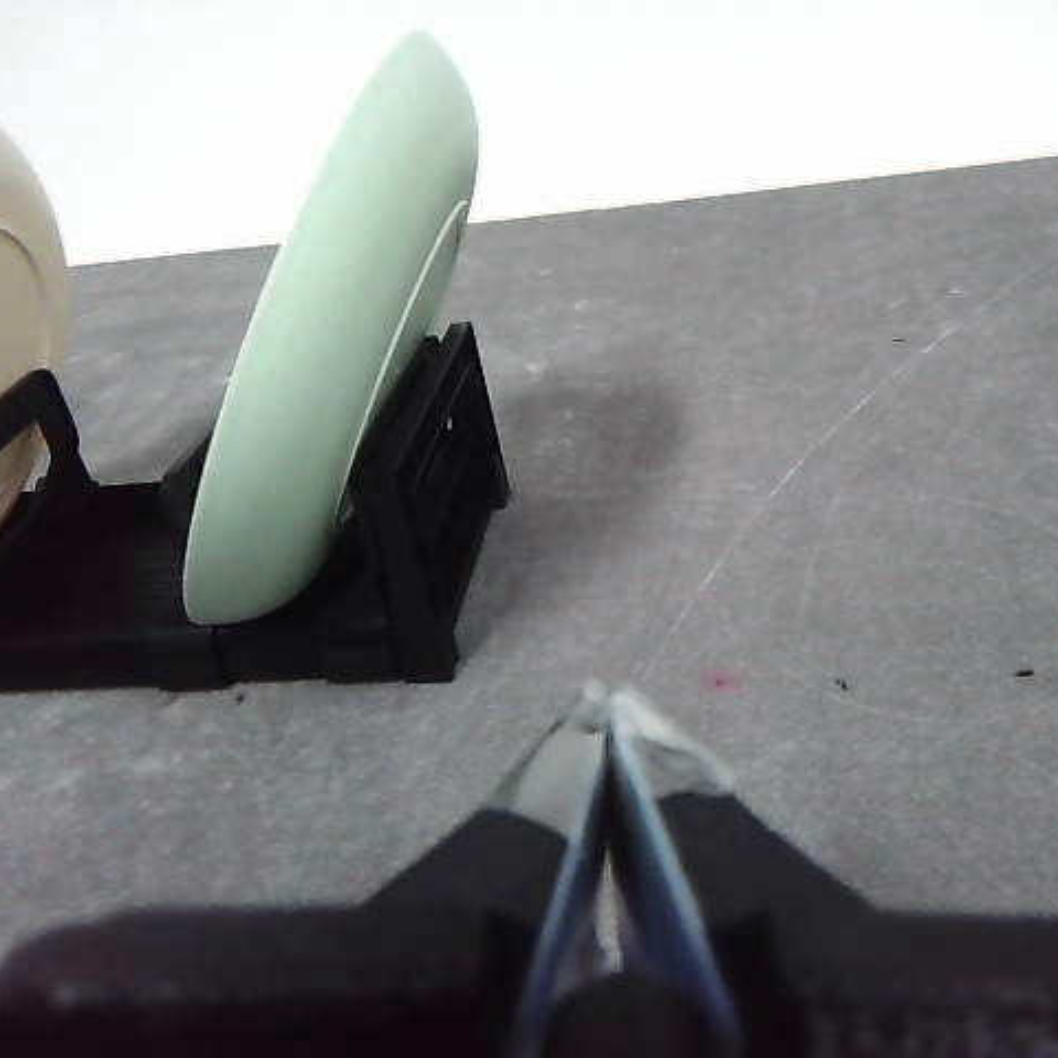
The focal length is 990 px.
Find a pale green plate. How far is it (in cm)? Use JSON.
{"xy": [351, 298], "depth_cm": 24.6}
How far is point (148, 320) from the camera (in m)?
0.664
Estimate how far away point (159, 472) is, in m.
0.482
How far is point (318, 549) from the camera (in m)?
0.292
